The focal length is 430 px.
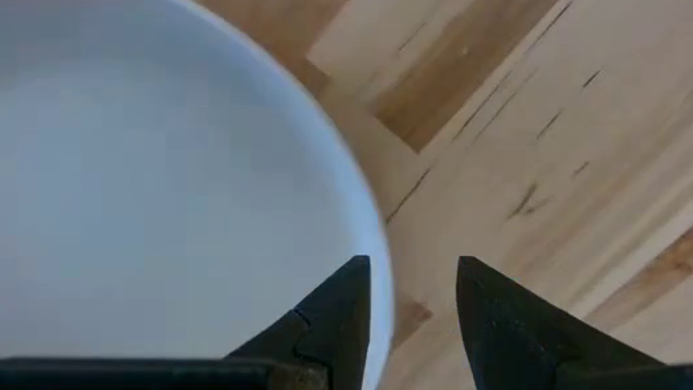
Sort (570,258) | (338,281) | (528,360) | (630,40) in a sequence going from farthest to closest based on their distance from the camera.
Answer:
(570,258) → (630,40) → (338,281) → (528,360)

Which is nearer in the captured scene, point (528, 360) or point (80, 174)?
point (528, 360)

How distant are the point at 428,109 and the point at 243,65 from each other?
0.055 m

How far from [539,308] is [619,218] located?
9.0 cm

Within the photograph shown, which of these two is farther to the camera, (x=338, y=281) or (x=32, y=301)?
(x=32, y=301)

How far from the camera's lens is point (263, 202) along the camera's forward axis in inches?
5.45

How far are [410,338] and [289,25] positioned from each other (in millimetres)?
115

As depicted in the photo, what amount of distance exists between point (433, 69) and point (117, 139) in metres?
0.097

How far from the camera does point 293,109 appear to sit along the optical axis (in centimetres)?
12.6

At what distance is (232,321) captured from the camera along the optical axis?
155 mm

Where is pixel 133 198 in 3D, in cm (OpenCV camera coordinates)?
(-6.7, 0.1, 14.0)

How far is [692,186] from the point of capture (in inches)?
5.32

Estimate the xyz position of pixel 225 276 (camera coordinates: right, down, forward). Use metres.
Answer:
(-0.040, 0.028, 0.148)

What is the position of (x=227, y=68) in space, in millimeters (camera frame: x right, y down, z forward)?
(-33, -35, 123)

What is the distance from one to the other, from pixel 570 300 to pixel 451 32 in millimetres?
105

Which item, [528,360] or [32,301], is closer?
[528,360]

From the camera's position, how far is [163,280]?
150 mm

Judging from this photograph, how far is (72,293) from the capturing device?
15.3 cm

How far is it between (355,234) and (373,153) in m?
0.027

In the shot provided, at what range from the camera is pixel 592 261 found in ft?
0.478

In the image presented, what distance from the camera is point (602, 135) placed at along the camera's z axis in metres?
0.130

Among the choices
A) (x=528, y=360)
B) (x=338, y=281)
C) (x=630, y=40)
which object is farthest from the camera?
(x=630, y=40)

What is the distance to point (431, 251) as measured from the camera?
14.6 centimetres
